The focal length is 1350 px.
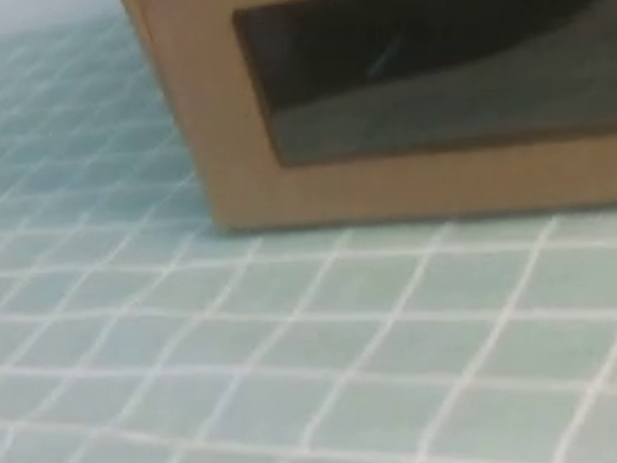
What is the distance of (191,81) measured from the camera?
59.5cm

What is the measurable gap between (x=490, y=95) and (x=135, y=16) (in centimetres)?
16.2

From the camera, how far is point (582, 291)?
1.629 ft

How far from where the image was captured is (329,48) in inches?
21.63

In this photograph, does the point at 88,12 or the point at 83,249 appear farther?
the point at 88,12

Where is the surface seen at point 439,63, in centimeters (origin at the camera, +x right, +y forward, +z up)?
(5.1, 53.1, 6.6)

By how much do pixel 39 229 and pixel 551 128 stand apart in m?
0.33

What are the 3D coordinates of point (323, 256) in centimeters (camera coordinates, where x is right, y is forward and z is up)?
(0.6, 59.4, -1.1)

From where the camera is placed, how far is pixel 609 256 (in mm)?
511

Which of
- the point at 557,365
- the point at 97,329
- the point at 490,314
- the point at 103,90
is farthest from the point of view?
the point at 103,90

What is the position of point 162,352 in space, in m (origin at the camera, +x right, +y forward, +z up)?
(-0.062, 0.574, -0.052)

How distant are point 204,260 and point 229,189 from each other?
0.120ft

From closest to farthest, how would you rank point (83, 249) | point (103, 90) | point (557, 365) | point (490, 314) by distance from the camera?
point (557, 365) < point (490, 314) < point (83, 249) < point (103, 90)

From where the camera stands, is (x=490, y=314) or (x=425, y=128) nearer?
(x=490, y=314)

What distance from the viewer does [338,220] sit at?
605mm

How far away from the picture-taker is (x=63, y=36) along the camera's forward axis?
109.3cm

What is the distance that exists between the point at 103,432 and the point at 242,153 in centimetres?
14.6

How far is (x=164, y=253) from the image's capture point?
0.66m

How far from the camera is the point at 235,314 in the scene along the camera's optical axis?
57.6cm

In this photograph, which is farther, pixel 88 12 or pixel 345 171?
pixel 88 12

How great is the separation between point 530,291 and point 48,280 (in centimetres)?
27.8

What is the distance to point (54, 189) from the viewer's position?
2.605ft

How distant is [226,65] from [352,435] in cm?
18.5
